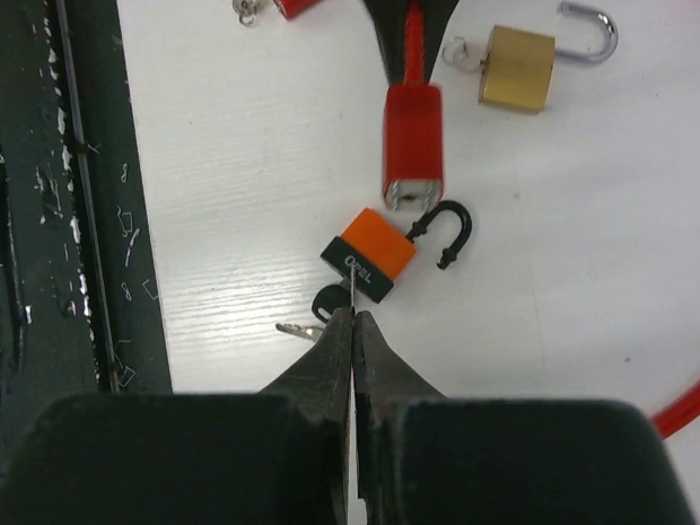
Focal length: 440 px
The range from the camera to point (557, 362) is 28 cm.
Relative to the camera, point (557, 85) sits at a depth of 29 cm.
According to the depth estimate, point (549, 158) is 29 cm from the camera.
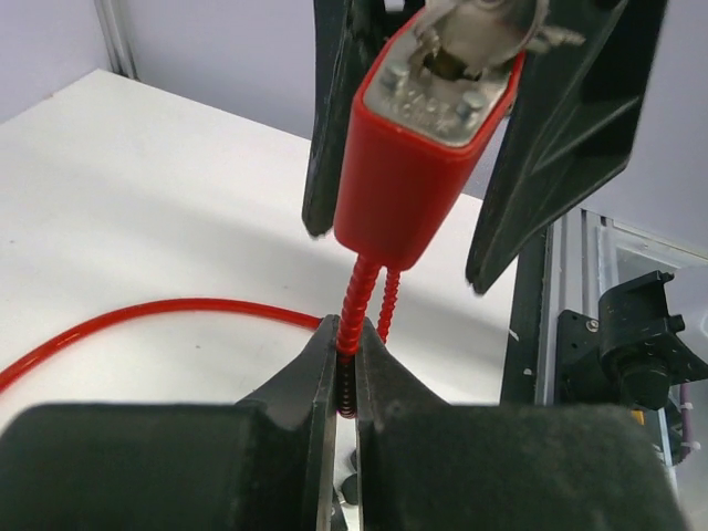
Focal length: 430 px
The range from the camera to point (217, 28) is 64 cm.
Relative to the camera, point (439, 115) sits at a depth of 6 cm.
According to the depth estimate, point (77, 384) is 37 cm from the camera.
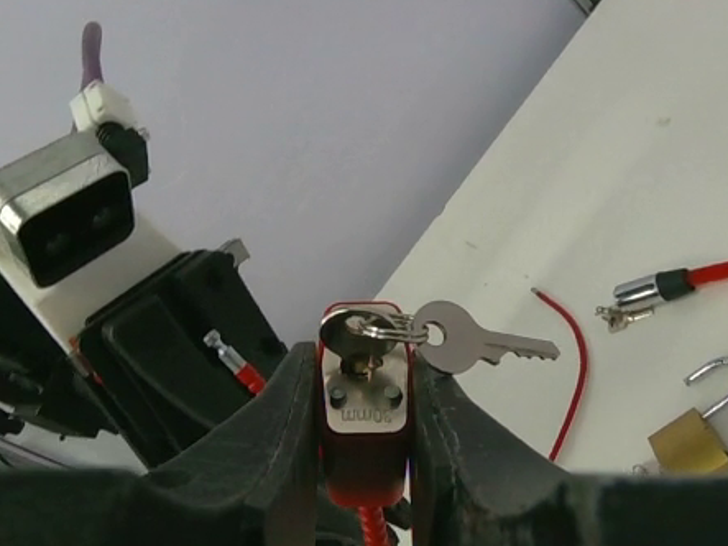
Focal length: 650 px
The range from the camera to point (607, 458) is 48 cm.
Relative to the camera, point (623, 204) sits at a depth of 62 cm.
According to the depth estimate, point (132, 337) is 22 cm from the camera.
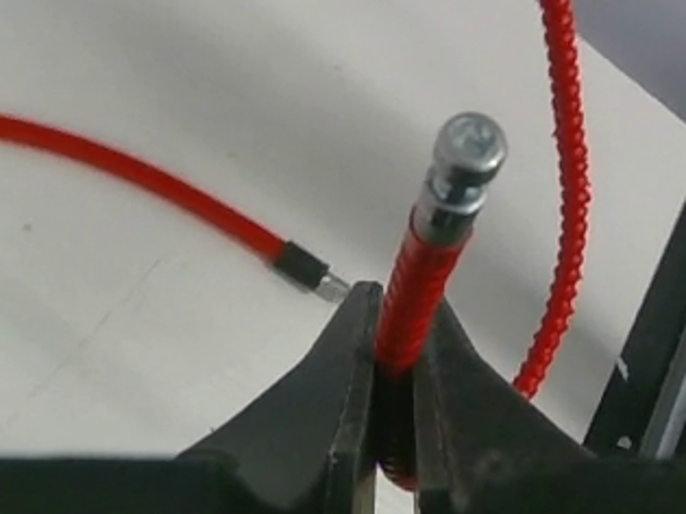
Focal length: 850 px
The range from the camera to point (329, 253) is 46 cm.
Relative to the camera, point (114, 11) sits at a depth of 47 cm.
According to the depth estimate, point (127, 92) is 45 cm from the camera.
